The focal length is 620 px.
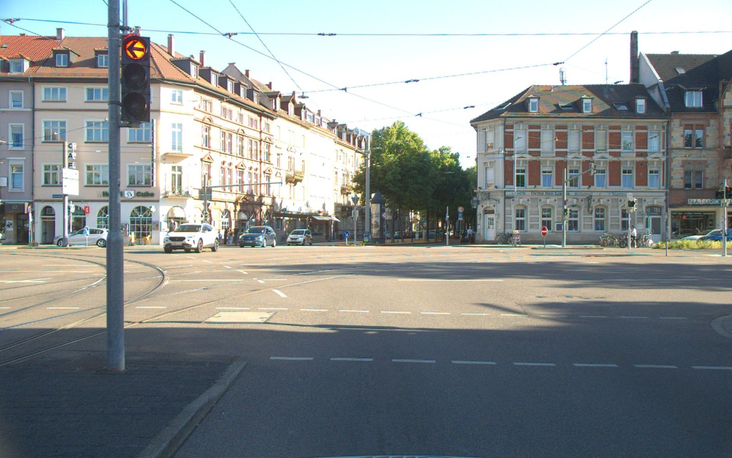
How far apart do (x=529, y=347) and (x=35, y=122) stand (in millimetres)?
59783

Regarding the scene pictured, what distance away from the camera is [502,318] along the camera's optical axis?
10229 millimetres

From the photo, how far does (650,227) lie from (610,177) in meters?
5.91

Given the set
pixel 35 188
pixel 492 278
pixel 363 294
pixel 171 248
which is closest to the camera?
pixel 363 294

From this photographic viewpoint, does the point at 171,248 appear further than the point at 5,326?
Yes

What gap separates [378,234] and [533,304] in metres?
53.1

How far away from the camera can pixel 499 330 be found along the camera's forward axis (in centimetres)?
915

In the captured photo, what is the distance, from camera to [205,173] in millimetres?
61782

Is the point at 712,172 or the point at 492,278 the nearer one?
the point at 492,278

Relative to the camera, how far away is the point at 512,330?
9.09m

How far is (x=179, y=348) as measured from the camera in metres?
7.28

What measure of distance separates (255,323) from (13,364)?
3267 millimetres

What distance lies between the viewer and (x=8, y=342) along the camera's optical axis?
25.3 feet

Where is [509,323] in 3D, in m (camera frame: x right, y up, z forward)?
(2.23, -1.40, 9.67)

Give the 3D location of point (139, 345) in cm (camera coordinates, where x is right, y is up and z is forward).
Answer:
(-268, -131, 741)

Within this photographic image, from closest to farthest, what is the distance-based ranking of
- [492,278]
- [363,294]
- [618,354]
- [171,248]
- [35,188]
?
1. [618,354]
2. [363,294]
3. [492,278]
4. [171,248]
5. [35,188]

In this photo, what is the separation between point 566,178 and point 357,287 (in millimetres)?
47607

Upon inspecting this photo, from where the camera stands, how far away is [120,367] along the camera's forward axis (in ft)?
20.1

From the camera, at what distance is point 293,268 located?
66.5 feet

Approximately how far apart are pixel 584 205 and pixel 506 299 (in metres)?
48.3

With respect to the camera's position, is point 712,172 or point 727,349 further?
point 712,172

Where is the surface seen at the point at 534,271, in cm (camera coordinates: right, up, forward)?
(535, -128, 1979)

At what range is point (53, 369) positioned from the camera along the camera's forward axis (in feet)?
20.4
